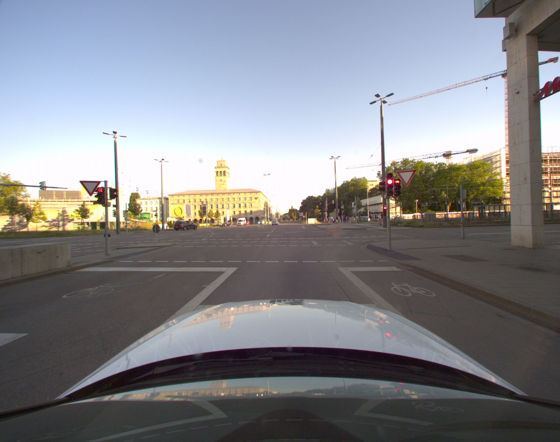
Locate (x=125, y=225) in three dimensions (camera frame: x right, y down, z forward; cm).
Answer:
(-2428, 86, 3216)

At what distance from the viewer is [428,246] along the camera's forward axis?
10664mm

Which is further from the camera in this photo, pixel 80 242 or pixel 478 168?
pixel 478 168

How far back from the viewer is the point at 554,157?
7229 centimetres

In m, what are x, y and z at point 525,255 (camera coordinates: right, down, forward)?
(8.78, 1.27, 7.62)

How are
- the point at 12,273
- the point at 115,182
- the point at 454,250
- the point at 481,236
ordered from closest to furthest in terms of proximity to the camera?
the point at 12,273 → the point at 454,250 → the point at 481,236 → the point at 115,182

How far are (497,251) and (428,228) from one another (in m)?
14.0

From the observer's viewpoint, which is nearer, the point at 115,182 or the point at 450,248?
the point at 450,248

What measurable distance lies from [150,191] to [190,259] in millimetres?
33392

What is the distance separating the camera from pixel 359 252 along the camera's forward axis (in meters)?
9.55

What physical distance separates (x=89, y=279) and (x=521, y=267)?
1225cm

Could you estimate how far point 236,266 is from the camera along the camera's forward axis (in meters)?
6.82

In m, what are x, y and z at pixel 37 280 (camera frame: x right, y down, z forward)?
(-6.41, 1.57, 5.44)

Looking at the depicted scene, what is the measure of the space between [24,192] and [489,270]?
119253 mm

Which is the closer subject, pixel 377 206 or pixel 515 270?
pixel 515 270

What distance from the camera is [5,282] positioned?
4994 millimetres

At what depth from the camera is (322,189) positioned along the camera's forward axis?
39.1 meters

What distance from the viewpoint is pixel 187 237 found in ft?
63.8

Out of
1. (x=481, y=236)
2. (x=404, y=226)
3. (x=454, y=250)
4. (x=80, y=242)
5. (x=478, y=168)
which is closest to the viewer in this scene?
(x=454, y=250)

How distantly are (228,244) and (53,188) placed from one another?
22547 millimetres

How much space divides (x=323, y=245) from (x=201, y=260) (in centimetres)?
672

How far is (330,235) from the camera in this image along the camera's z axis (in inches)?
720

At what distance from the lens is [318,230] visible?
24.8m
